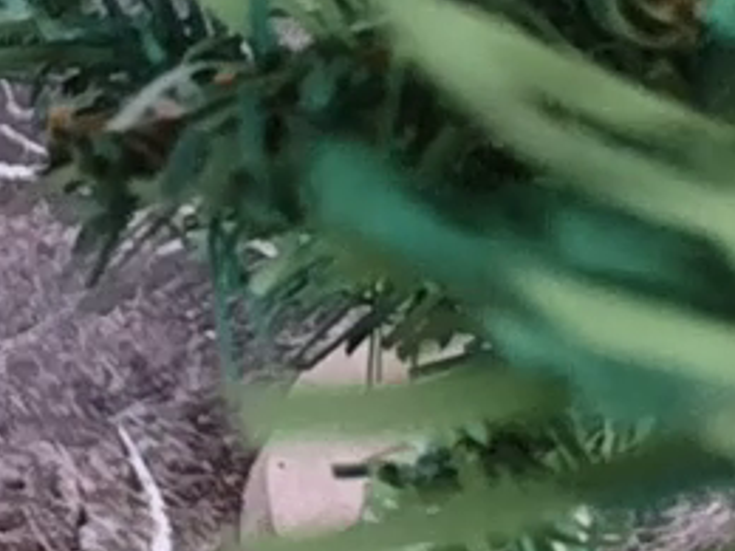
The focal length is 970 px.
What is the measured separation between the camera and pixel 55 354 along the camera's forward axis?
0.299 m

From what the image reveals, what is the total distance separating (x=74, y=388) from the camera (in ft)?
0.970

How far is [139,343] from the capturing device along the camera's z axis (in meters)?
0.309

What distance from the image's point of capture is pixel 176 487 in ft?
0.946

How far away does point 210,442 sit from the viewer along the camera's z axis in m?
0.298
